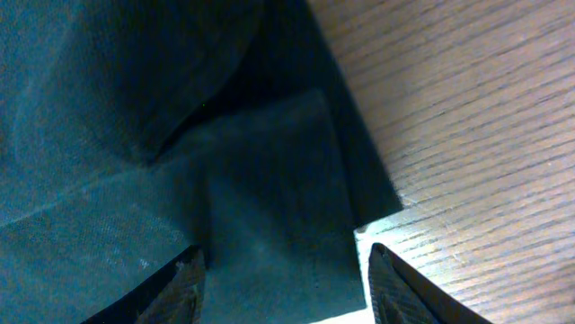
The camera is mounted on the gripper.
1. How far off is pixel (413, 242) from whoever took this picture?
10.6 centimeters
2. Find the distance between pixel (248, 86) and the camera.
8.7 centimeters
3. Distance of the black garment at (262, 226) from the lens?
10.1 centimeters
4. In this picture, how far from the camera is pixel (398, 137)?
9.3 centimeters
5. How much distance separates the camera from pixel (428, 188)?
9.8 centimeters
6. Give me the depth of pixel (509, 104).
8.8 centimeters
